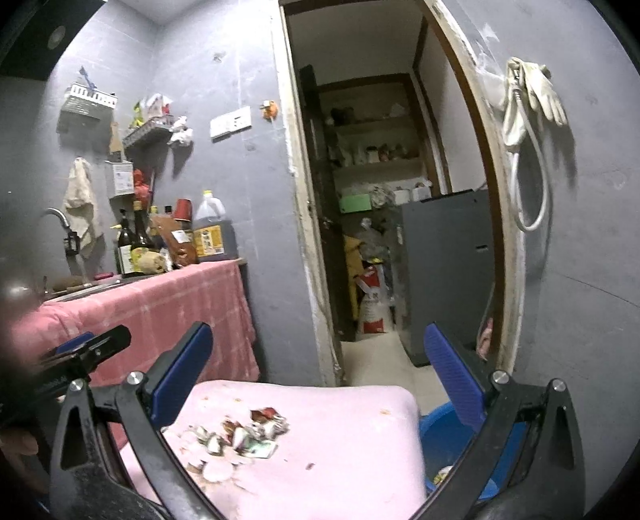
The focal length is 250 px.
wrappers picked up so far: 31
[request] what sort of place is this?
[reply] a home kitchen area
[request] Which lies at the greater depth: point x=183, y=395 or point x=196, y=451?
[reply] Point x=196, y=451, by depth.
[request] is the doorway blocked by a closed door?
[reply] no, the door is open and you can see into the next room.
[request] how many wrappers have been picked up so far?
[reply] 31 wrappers have been picked up so far.
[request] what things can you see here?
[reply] there are bottles, a faucet, wire baskets, a pair of gloves, a hose, pink covers and some crumpled wrappers.
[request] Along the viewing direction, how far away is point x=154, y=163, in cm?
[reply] Somewhere near 86.0 cm.
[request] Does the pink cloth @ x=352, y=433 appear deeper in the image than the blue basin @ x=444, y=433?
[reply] No
